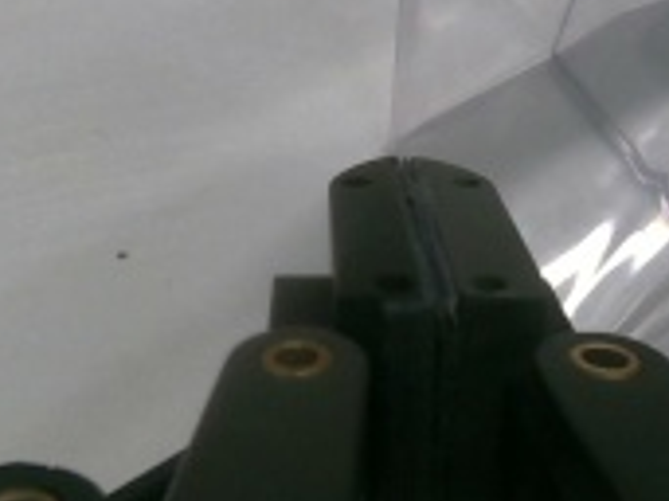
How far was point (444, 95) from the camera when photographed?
0.172 metres

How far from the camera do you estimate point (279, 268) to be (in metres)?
0.158

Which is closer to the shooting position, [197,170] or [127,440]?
[127,440]

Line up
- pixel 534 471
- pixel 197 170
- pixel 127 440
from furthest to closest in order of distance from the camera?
pixel 197 170 > pixel 127 440 > pixel 534 471

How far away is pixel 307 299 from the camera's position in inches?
3.93

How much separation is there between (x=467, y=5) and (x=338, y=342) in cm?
11.7

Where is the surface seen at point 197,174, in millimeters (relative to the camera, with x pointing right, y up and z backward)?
(-26, 14, -166)

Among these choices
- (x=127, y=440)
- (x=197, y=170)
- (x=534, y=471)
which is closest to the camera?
(x=534, y=471)

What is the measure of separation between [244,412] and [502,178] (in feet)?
0.336

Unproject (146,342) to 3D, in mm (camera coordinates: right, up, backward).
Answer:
(-34, -17, -152)

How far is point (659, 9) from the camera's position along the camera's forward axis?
0.180 metres

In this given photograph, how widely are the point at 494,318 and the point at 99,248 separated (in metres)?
0.094

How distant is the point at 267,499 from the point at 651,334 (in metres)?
0.106

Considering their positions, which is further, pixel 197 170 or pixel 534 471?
pixel 197 170

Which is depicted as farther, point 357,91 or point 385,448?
point 357,91

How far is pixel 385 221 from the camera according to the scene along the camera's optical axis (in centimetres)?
10.6

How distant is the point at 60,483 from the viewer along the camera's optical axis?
67mm

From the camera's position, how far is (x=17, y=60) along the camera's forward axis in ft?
0.582

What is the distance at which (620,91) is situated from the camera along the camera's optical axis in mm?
172

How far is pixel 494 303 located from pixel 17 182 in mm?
112

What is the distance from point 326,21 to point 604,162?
0.064 meters

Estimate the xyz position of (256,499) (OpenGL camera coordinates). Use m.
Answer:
(-0.006, -0.019, -0.063)

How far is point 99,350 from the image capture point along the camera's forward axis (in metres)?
0.151
